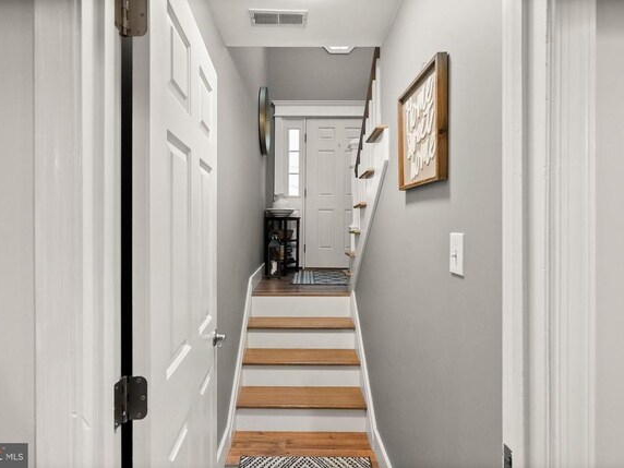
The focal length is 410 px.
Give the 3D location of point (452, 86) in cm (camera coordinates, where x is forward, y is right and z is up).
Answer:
(121, 41, 44)

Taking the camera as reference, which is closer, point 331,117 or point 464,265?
point 464,265

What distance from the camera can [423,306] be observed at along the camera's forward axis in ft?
4.87

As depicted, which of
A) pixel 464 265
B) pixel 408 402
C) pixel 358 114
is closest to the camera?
pixel 464 265

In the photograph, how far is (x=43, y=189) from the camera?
653 mm

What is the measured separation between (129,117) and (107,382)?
20.3 inches

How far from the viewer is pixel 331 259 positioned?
17.6 feet

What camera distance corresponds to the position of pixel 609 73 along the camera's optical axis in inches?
25.9

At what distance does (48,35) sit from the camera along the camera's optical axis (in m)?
0.65

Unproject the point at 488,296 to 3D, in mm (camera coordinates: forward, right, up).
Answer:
(981, 421, -149)

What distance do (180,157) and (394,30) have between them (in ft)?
4.64

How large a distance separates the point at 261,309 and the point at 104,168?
2.60 meters

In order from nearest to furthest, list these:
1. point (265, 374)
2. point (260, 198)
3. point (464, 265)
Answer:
point (464, 265)
point (265, 374)
point (260, 198)

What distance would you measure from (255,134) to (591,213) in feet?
11.2

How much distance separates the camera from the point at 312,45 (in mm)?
2354

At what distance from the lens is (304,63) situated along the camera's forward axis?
527cm

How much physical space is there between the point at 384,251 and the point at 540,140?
1523 millimetres

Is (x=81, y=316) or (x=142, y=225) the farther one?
(x=142, y=225)

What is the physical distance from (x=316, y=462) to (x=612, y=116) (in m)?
2.14

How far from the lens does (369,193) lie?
254cm

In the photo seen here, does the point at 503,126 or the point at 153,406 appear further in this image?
the point at 153,406

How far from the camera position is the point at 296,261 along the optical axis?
5215 millimetres

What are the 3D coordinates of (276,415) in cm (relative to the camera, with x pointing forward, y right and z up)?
(246, -22, -110)
